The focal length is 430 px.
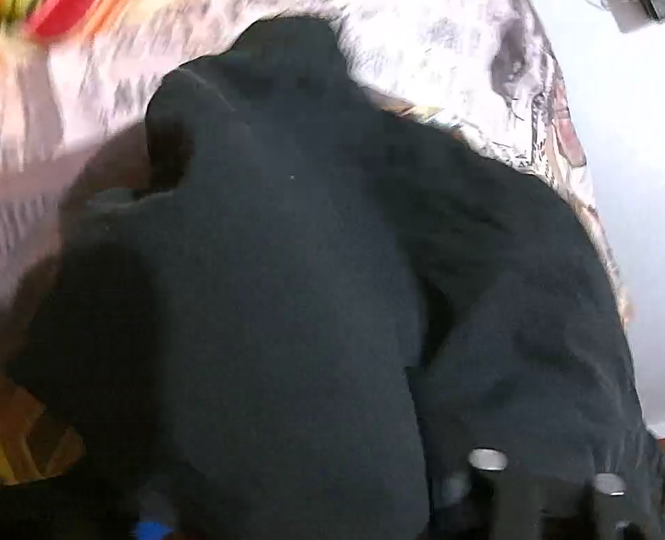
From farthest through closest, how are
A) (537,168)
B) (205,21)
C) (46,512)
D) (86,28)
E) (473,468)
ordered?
(537,168), (205,21), (86,28), (473,468), (46,512)

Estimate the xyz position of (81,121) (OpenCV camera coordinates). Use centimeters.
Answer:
(-9.1, -5.5, 12.9)

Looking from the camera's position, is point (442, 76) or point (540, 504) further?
point (442, 76)

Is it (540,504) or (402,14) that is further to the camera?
(402,14)

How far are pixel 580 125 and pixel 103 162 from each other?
135.8cm

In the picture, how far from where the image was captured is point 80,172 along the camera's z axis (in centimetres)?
12.2

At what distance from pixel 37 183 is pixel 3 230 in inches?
0.83

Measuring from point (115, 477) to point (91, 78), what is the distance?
0.146 metres

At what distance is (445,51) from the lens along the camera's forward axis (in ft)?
0.966

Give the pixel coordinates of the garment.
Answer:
(295, 308)

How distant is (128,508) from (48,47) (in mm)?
168

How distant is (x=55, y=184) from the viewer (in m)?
0.114

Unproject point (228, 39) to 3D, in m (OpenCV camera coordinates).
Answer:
(-0.049, -0.114, 0.184)

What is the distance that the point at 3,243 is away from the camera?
0.312ft

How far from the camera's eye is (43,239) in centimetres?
10.5

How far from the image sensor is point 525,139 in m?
0.419

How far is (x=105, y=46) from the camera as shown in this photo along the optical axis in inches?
5.66

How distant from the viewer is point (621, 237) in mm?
1246
